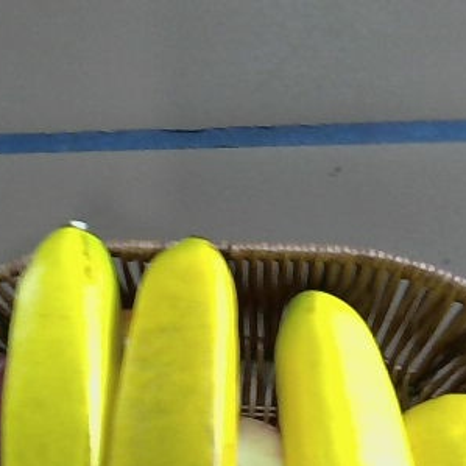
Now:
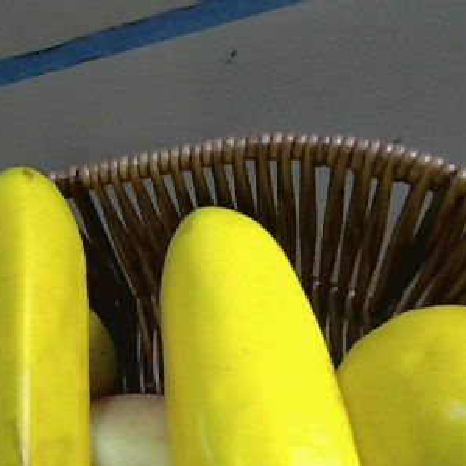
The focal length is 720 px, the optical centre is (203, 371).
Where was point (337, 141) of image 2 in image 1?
[422, 266]
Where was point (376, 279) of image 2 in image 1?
[419, 361]
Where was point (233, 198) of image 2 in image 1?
[333, 286]
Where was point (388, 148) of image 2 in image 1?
[456, 279]
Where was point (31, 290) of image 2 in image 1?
[217, 339]
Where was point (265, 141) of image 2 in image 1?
[371, 254]
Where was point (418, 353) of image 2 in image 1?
[463, 427]
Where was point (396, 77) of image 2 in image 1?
[454, 215]
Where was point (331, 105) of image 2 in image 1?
[403, 225]
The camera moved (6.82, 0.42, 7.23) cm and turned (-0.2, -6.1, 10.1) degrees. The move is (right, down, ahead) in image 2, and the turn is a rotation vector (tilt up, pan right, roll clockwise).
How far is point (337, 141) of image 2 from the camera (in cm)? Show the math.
Same point in image 1: (422, 266)
Lens distortion: small
With the camera's turn undone = (422, 266) rotated by (0.2, 6.1, -10.1) degrees = (485, 214)
Disparity in x = 485 − 337 = 148 px
Pixels from centre = 485 − 203 = 282 px
Depth = (focal length × move right − pixels from centre × move ahead) / disparity = (720 × 6.82 − 282 × 7.23) / 148 = (4910.4 − 2038.86) / 148 = 2871.54 / 148 = 19.4 cm
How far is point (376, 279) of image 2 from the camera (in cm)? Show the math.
Same point in image 1: (419, 361)
Lens distortion: small
With the camera's turn undone = (419, 361) rotated by (0.2, 6.1, -10.1) degrees = (500, 312)
Disparity in x = 500 − 376 = 124 px
Pixels from centre = 500 − 203 = 297 px
Depth = (focal length × move right − pixels from centre × move ahead) / disparity = (720 × 6.82 − 297 × 7.23) / 124 = (4910.4 − 2147.31) / 124 = 2763.09 / 124 = 22.3 cm
